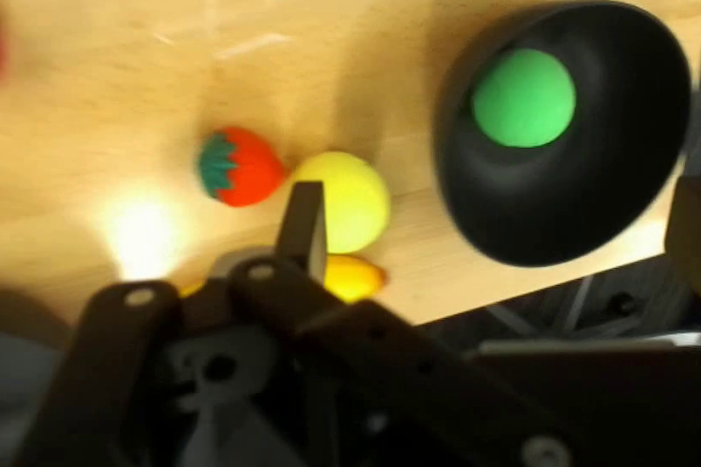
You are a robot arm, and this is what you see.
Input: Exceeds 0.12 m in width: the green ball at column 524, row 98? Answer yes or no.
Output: no
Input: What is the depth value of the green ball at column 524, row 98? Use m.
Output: around 0.351 m
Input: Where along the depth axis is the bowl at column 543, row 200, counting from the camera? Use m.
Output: around 0.440 m
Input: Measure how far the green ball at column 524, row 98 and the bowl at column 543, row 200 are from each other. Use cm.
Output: around 11.1 cm
